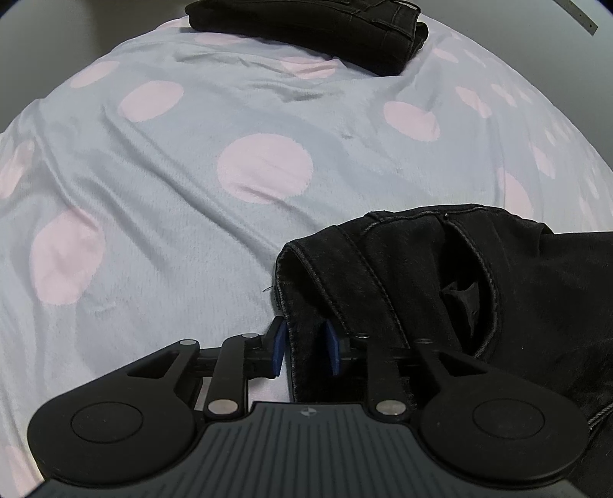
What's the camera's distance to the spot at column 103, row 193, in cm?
Roughly 16.7 centimeters.
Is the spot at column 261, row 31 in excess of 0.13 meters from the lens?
yes
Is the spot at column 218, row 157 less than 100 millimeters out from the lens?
no
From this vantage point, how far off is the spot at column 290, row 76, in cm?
About 25.9 centimeters.
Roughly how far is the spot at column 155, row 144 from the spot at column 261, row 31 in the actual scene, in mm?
It's about 240 millimeters.
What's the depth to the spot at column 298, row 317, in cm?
The camera is 14.0 centimeters from the spot at column 298, row 317.
